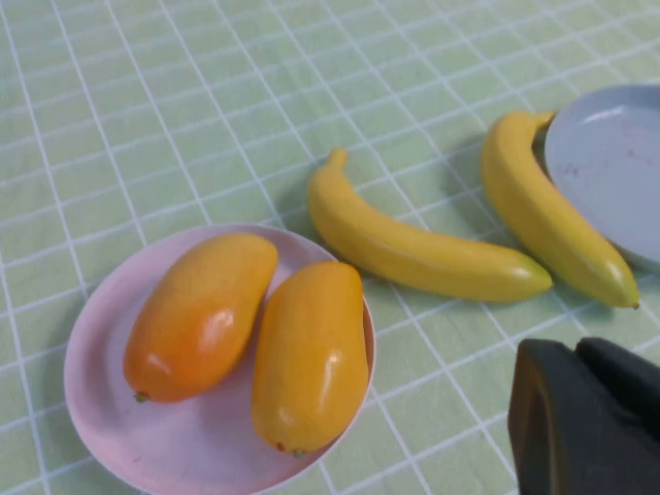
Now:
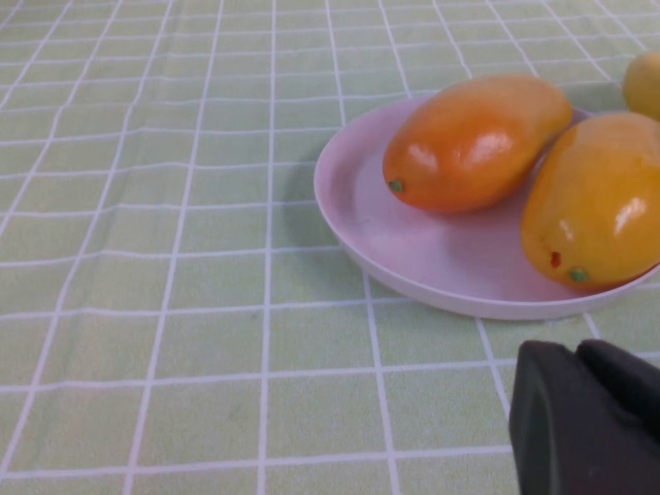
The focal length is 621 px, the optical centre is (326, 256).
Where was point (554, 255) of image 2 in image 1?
[278, 444]
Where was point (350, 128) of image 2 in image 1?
[87, 307]
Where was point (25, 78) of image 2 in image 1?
out of view
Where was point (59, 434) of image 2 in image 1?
out of view
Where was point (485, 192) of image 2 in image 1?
[218, 376]
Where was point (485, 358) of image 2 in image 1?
out of view
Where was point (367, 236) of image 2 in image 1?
[131, 429]
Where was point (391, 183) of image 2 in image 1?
[135, 396]
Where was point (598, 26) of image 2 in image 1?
[296, 77]
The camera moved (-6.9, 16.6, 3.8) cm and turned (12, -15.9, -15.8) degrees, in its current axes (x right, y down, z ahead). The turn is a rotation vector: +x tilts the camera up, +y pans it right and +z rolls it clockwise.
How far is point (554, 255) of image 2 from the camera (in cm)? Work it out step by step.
Match in image 1: (278, 444)
Lens distortion: small
Corrected for the turn = (278, 444) rotated by (-12, 15.9, 15.8) degrees = (380, 600)
Shift in y = 600 − 255 = 345 px
Pixels from centre = 600 − 256 = 344 px
Depth = (focal length × move down − pixels from centre × move ahead) ÷ shift = (621 × 16.6 − 344 × 3.8) ÷ 345 = (10308.6 − 1307.2) ÷ 345 = 9001.4 ÷ 345 = 26.1 cm
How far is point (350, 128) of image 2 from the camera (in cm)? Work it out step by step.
Match in image 1: (87, 307)
Lens distortion: small
Corrected for the turn = (87, 307) rotated by (-12, 15.9, 15.8) degrees = (242, 391)
Shift in y = 391 − 128 = 263 px
Pixels from centre = 391 − 256 = 135 px
Depth = (focal length × move down − pixels from centre × move ahead) ÷ shift = (621 × 16.6 − 135 × 3.8) ÷ 263 = (10308.6 − 513) ÷ 263 = 9795.6 ÷ 263 = 37.2 cm
